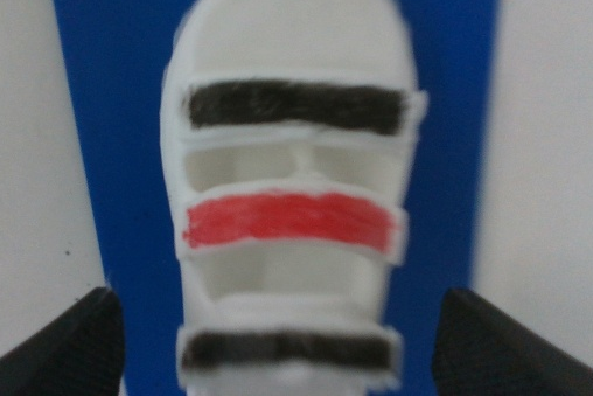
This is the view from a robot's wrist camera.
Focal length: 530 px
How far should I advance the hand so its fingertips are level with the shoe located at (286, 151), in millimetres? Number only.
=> 9
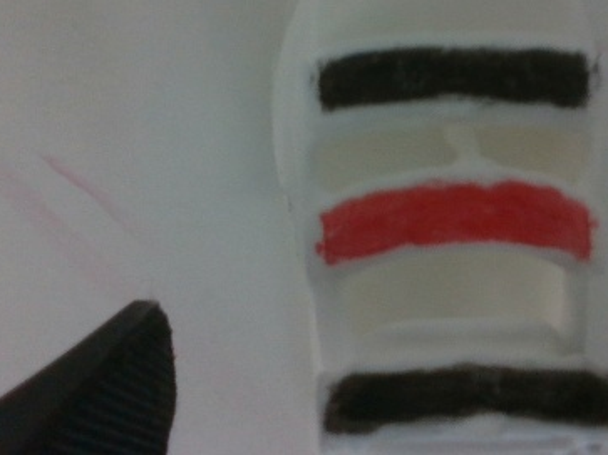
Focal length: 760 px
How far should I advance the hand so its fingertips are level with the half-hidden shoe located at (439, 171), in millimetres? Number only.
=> 14
